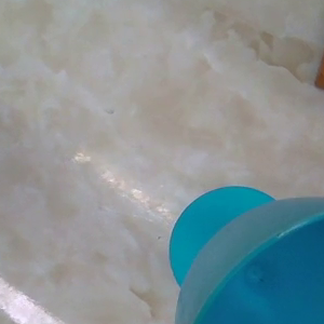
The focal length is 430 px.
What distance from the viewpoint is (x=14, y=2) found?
0.322 meters

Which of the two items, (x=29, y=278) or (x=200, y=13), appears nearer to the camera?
(x=29, y=278)

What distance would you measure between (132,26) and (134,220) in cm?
13.8

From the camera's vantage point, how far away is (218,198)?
254 millimetres

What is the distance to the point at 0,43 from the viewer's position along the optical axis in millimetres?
316

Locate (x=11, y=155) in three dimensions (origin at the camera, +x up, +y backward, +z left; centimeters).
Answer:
(0.5, -29.9, 10.5)

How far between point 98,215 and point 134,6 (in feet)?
0.497

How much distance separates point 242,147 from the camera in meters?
0.287

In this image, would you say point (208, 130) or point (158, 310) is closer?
point (158, 310)

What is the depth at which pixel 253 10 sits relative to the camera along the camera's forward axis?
0.306 m

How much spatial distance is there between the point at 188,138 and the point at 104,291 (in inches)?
4.58

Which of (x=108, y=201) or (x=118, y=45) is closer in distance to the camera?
(x=108, y=201)

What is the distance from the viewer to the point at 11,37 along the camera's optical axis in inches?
12.46

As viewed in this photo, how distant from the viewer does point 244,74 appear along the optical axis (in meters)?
0.297

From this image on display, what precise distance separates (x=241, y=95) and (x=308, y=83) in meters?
0.046

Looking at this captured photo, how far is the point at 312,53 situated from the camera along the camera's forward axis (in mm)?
296

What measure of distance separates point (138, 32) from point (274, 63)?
98 millimetres

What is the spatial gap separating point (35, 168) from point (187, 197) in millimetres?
107

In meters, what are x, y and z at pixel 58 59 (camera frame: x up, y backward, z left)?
(0.072, -0.310, 0.073)

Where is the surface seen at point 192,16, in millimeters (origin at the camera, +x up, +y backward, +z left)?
(102, -308, -22)

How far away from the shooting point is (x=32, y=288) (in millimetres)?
280
